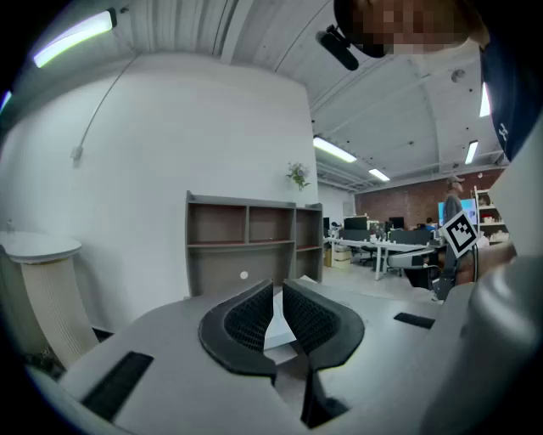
Give the 3D distance separating the point at (183, 276) and the point at (252, 182).
Answer:
Roughly 72.6 cm in a straight line.
Which would the camera see as farther away: the point at (183, 276) or the point at (366, 234)?
Answer:
The point at (366, 234) is further away.
Check the photo: how much farther is the point at (382, 151) than the point at (304, 105)?
Answer:
Looks like 125.3 cm.
Quick one: depth of the point at (202, 240)?
Answer:
Depth: 67.8 cm.
Looking at this photo, what's the depth of the point at (252, 182)?
Answer:
The camera is 83.1 cm from the point at (252, 182).
what depth is the point at (348, 257) at
Answer:
The camera is 271.3 cm from the point at (348, 257).
What is the Euclidean distance between the point at (382, 151) and the point at (304, 105)?
Answer:
Straight line: 266.8 cm.
